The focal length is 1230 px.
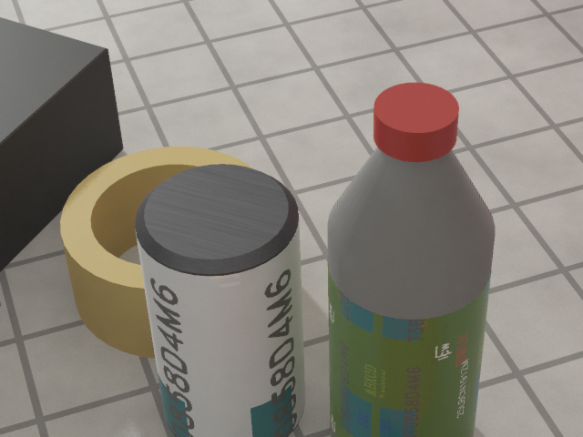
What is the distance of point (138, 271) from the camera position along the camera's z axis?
57.4 cm

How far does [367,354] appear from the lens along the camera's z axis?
481mm

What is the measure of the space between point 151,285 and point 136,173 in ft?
0.483

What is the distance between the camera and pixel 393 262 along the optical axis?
1.467 feet

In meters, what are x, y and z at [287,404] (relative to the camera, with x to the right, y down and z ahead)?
(-0.002, 0.082, 0.541)

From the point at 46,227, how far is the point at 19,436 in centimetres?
14.4

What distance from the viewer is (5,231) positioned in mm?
638

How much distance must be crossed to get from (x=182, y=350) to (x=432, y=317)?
10.9 centimetres

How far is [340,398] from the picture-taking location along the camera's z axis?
0.515m

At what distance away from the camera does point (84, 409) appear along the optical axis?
22.66 inches

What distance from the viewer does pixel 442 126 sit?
426 millimetres

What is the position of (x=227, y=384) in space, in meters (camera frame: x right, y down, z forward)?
(-0.027, 0.069, 0.514)

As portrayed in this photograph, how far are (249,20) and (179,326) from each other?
1.213 ft

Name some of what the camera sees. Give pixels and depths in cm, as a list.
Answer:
- bottle [408, 278]: 44.8 cm

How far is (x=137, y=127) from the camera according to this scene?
0.737 meters

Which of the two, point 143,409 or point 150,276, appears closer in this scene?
point 150,276

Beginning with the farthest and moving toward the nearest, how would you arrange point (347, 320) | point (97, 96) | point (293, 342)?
point (97, 96), point (293, 342), point (347, 320)

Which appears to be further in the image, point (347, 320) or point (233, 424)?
point (233, 424)
